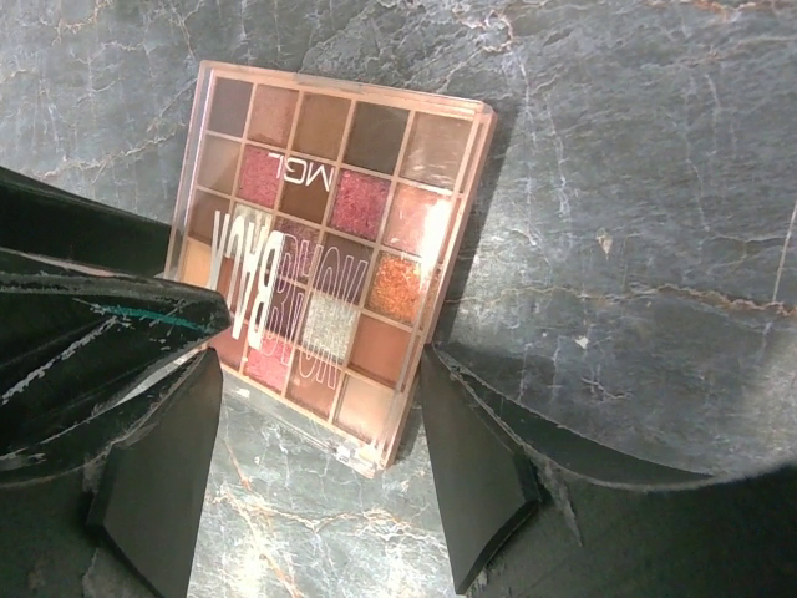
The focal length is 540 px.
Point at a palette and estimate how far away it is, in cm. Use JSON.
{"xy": [333, 168], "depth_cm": 16.4}
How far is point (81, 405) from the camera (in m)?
0.152
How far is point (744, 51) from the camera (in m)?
0.108
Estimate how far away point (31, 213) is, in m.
0.165
